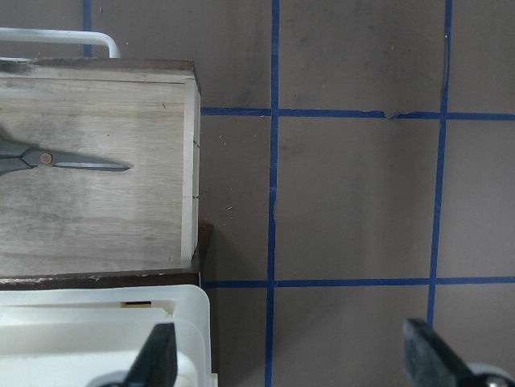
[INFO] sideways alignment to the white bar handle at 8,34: 9.8 in left.
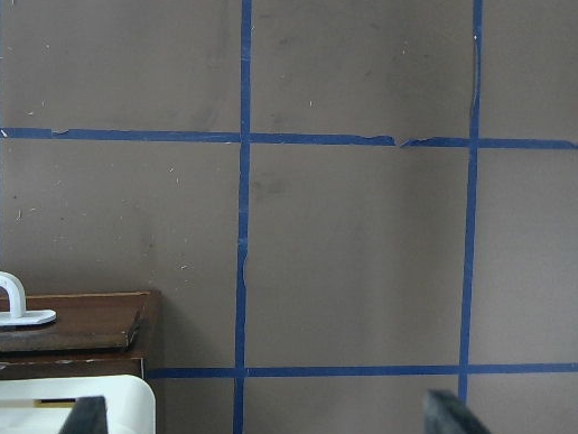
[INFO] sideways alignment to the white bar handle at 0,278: 7.1 in left.
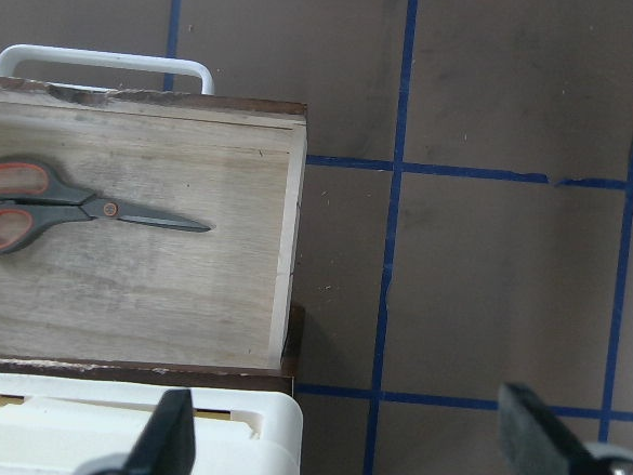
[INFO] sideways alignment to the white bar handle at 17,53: 9.3 in left.
